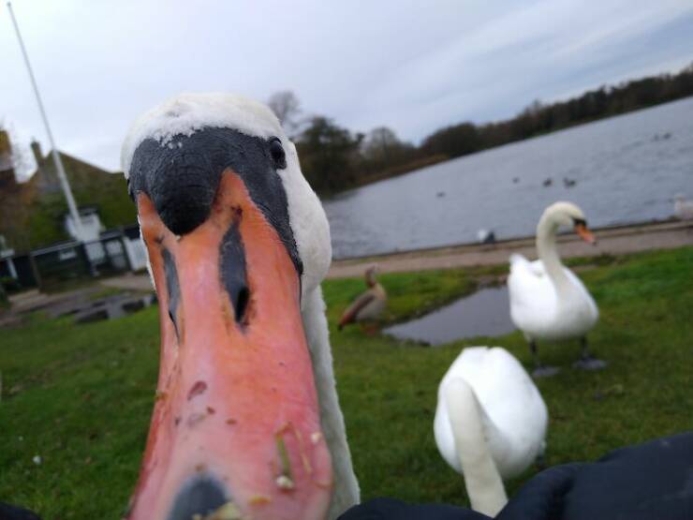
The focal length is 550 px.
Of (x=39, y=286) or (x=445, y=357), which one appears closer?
(x=445, y=357)

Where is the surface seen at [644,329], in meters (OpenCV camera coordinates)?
(2.97, 0.69, 5.47)

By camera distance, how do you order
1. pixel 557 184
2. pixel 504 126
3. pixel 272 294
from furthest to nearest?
pixel 504 126 > pixel 557 184 > pixel 272 294

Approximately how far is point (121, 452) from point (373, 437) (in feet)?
6.92

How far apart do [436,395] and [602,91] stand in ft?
185

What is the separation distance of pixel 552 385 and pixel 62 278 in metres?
26.1

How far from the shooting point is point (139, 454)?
4.46 m

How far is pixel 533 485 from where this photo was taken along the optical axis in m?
1.03

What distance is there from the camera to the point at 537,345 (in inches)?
237

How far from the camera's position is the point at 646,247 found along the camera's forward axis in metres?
8.63

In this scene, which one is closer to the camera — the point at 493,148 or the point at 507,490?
the point at 507,490

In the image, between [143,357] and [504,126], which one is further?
[504,126]

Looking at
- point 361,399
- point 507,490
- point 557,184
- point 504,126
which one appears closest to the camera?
point 507,490

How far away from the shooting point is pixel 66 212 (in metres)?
35.8

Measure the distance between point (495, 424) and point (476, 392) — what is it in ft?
1.30

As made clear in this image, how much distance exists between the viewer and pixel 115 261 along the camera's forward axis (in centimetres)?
2675

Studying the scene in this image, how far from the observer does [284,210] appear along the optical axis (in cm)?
141

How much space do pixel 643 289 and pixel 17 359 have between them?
31.5 feet

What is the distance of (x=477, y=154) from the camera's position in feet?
230

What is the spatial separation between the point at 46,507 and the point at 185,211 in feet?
12.0

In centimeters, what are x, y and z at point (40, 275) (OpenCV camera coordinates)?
(-1431, 75, 2570)

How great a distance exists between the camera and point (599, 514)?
92 centimetres

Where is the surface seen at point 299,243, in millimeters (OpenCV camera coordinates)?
(-125, -45, 1456)
